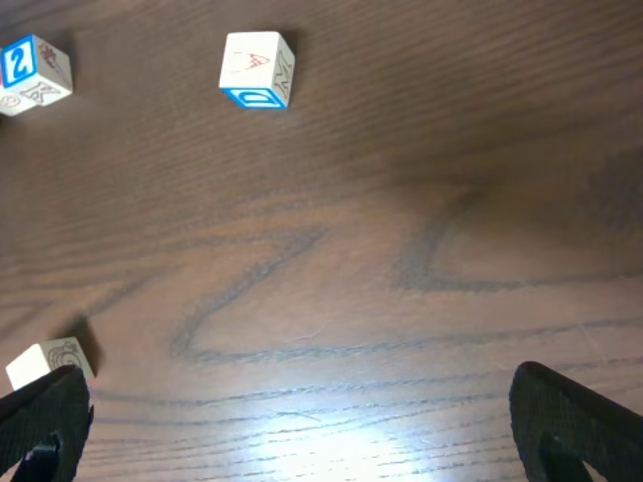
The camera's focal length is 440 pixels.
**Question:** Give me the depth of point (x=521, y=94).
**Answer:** It's 21 cm away.

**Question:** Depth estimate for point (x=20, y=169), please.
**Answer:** Roughly 29 cm.

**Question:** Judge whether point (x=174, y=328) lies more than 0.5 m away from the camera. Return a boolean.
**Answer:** False

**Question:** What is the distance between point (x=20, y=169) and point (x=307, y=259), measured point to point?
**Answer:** Around 22 cm, point to point.

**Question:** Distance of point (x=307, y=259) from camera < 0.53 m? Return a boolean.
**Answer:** True

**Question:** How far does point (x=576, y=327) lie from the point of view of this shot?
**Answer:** I'd say 20 cm.

